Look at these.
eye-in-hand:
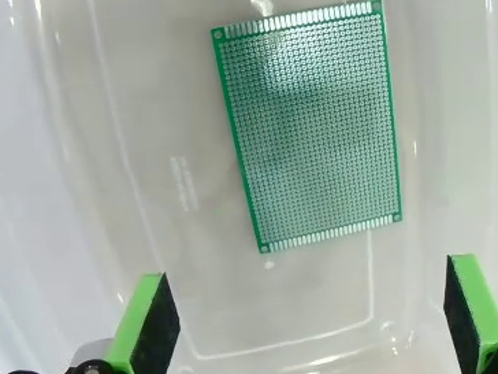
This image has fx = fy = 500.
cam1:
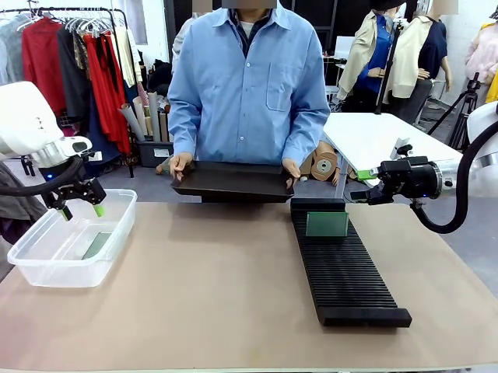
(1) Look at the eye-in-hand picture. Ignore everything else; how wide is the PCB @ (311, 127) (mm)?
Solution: 80 millimeters
